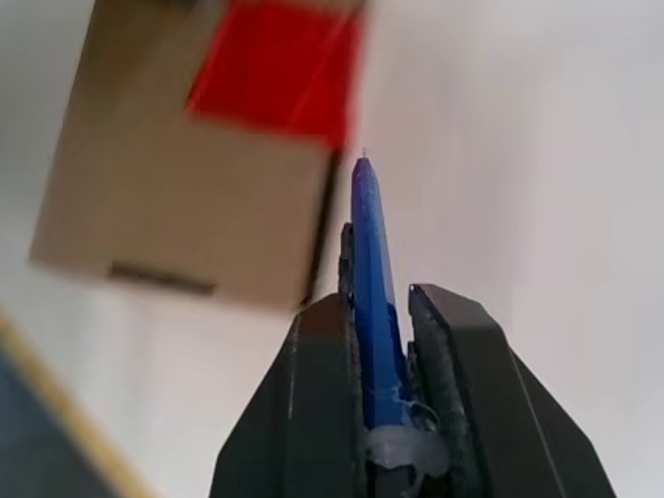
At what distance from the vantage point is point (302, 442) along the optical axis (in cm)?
6.0

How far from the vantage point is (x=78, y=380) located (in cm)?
26.8

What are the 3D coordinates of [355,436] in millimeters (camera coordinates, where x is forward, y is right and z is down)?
(61, 2, 19)

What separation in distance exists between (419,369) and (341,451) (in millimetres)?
22

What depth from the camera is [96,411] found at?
0.870ft

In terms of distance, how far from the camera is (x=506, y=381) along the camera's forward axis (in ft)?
0.219

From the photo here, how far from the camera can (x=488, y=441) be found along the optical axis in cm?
6.0

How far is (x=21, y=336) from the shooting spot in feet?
0.898

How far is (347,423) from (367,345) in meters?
0.018

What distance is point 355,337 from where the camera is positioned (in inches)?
3.06

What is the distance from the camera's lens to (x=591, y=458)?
0.201ft

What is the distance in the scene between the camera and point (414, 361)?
80 mm

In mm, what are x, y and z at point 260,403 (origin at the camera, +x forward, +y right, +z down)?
(69, -8, 17)

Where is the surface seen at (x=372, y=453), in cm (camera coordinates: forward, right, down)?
(6.4, 0.4, 2.1)
